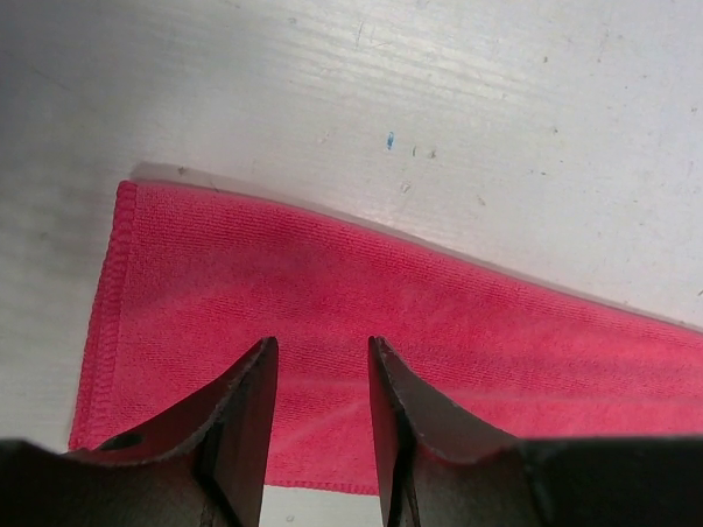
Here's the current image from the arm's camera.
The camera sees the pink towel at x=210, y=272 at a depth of 0.154m.
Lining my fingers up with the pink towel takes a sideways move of 0.039m left.
